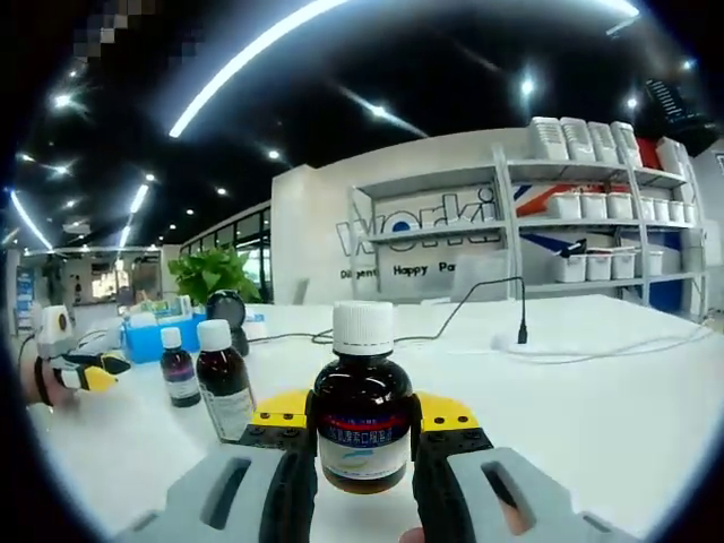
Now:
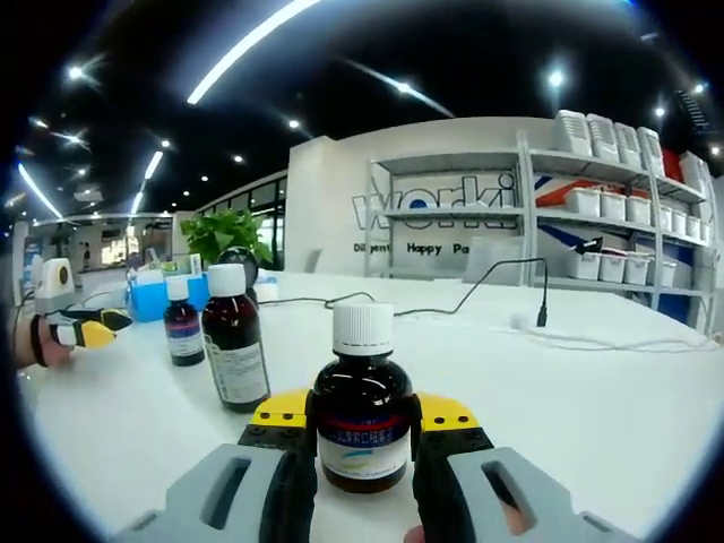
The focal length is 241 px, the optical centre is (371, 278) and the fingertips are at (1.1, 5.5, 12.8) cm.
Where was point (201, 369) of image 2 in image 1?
[199, 410]
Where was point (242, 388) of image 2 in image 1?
[237, 428]
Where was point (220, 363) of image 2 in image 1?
[215, 407]
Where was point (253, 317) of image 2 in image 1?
[240, 366]
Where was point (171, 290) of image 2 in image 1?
[165, 338]
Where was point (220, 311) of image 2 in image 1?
[210, 362]
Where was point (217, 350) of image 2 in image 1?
[212, 396]
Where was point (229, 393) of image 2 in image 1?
[226, 432]
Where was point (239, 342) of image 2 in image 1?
[230, 389]
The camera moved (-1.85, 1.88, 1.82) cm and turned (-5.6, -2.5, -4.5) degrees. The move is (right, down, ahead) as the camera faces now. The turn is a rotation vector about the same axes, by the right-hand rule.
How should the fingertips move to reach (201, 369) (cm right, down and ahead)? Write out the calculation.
Match in image 1: (199, 410)
Lens distortion: too large to triangulate
Estimated depth ~ 20.8 cm
Right of the camera ~ -19.3 cm
Down from the camera ~ 10.3 cm
From the fingertips = (right, down, depth) - fingertips = (-19.3, 10.3, 20.8) - (1.1, 5.5, 12.8) = (-20.4, 4.8, 8.0) cm
Between the fingers? no
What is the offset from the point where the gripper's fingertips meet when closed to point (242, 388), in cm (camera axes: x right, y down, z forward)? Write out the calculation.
Match in image 1: (237, 428)
Lens distortion: too large to triangulate
Estimated depth ~ 14.7 cm
Right of the camera ~ -9.6 cm
Down from the camera ~ 8.2 cm
From the fingertips = (right, down, depth) - fingertips = (-9.6, 8.2, 14.7) - (1.1, 5.5, 12.8) = (-10.7, 2.7, 1.9) cm
Between the fingers? no
